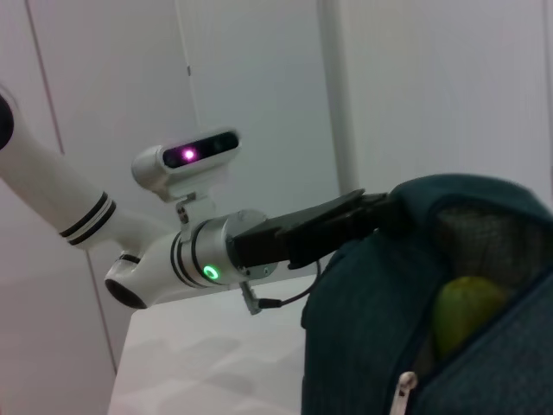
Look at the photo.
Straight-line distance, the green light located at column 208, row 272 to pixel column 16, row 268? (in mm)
~1178 millimetres

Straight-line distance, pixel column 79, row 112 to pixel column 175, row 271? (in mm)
~901 millimetres

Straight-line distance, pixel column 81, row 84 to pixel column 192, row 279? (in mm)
~922 millimetres

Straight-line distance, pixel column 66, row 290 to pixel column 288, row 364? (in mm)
~1036 millimetres

